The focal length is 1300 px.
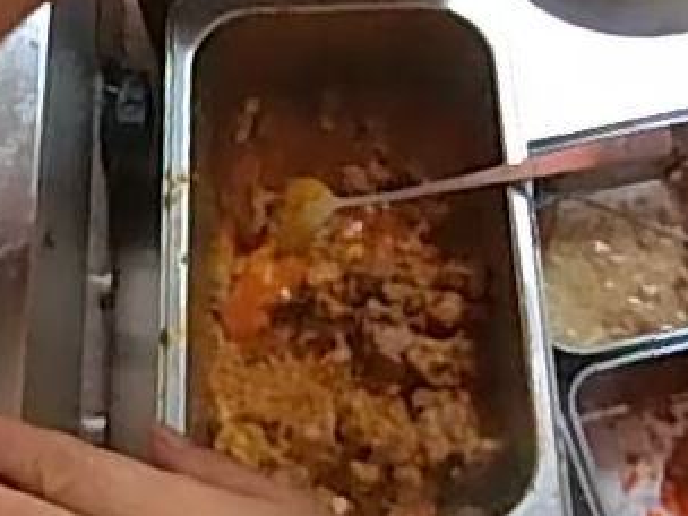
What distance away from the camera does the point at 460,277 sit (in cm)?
59.7

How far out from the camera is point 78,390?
0.578m

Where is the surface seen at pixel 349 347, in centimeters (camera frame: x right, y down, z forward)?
(0.2, 4.0, 59.6)

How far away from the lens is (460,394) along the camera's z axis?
57.1 centimetres

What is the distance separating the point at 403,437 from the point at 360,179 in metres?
0.142

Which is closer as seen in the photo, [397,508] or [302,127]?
[397,508]

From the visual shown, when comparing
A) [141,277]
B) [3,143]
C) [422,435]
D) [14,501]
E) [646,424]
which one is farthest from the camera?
[141,277]

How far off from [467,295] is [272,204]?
105 mm

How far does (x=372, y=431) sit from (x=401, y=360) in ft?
0.129

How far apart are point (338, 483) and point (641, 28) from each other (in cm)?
31.4

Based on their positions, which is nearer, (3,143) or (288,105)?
(3,143)

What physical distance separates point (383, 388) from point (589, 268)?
137mm

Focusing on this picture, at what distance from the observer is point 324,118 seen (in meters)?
0.648

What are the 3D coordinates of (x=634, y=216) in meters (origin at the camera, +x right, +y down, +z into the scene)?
(0.147, -0.022, 0.668)

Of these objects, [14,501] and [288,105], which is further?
[288,105]

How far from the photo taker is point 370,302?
0.593m

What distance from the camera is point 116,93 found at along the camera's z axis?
601 mm

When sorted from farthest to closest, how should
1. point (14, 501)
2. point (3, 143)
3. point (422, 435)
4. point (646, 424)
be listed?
point (646, 424) > point (422, 435) > point (3, 143) > point (14, 501)

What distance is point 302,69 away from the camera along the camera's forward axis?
64.0 cm

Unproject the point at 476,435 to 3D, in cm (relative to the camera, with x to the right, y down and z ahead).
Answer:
(5.6, 7.5, 56.2)

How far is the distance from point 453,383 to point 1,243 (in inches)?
8.77

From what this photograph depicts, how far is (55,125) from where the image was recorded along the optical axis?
0.589m

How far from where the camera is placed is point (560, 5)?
0.712 metres
